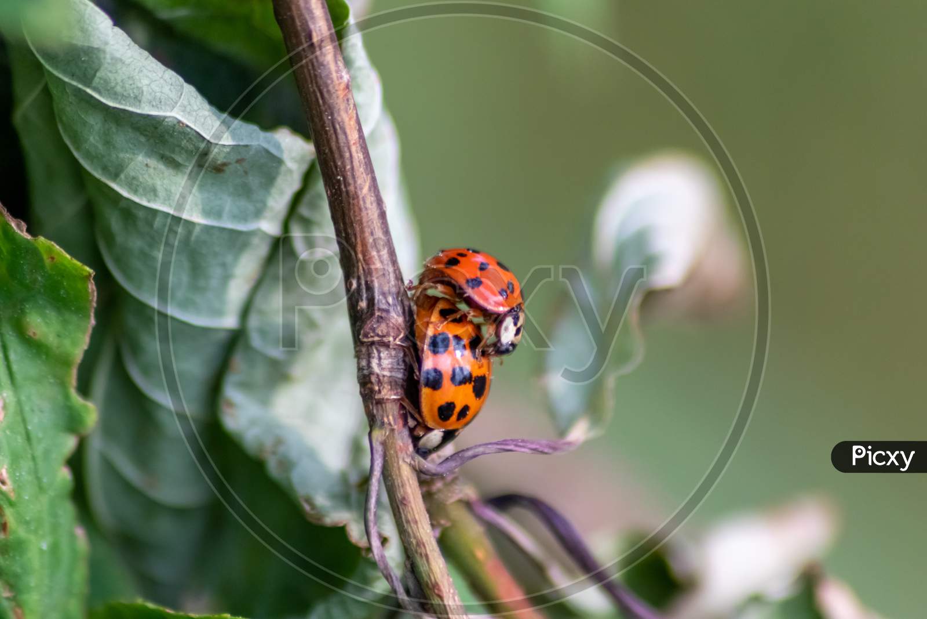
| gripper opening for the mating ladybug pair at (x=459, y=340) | 0.005 metres |
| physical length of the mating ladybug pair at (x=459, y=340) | 0.010 metres |
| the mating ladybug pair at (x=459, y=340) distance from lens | 0.047 metres |
